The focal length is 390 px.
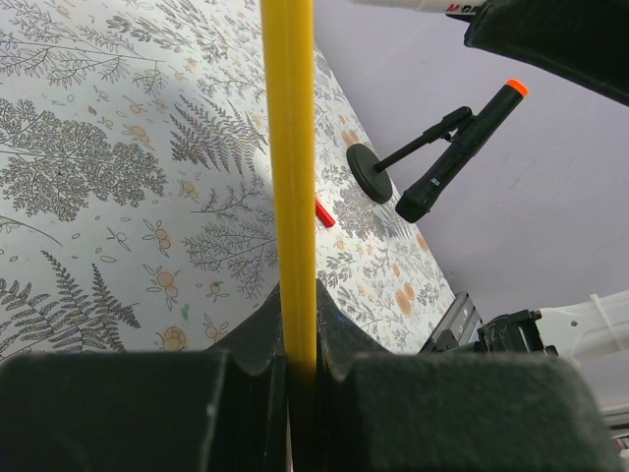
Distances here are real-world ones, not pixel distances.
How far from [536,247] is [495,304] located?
0.442ft

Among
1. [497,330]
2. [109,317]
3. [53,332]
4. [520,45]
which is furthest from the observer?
[497,330]

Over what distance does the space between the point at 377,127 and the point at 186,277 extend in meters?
0.64

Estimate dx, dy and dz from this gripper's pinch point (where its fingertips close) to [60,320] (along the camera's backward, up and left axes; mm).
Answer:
(-62, -27, 135)

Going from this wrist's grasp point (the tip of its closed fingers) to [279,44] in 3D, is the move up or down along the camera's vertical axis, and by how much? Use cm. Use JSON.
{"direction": "up", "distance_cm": 4.2}

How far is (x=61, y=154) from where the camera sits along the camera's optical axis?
25.6 cm

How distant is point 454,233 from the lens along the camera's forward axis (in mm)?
773

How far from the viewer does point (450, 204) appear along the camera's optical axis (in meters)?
0.77

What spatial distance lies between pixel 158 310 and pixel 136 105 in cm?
18.3

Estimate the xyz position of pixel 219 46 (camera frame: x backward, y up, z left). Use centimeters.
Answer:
(-48.7, 24.5, 11.1)

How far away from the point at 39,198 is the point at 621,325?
0.54 m

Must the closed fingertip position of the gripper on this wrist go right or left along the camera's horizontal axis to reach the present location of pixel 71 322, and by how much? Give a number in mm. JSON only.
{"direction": "left", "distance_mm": 131}

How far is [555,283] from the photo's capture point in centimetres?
69.8

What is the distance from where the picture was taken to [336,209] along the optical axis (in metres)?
0.53

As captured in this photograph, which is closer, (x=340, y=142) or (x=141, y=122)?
(x=141, y=122)

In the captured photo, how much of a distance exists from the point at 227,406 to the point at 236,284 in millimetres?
296

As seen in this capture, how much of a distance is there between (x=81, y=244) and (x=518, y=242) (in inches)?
28.34

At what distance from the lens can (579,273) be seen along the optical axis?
677 millimetres

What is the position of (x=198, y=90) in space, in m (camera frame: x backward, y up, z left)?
(-0.409, 0.159, 0.116)

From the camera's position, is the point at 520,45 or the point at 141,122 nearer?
the point at 520,45

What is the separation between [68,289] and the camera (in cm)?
22.2

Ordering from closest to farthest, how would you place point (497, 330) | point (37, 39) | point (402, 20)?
point (37, 39) → point (497, 330) → point (402, 20)

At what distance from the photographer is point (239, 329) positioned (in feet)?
0.30

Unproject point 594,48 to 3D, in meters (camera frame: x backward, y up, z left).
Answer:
(-0.125, 0.063, -0.094)

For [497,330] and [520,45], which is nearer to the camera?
[520,45]

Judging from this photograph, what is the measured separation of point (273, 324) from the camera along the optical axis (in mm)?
96

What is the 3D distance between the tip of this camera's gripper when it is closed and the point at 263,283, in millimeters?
206
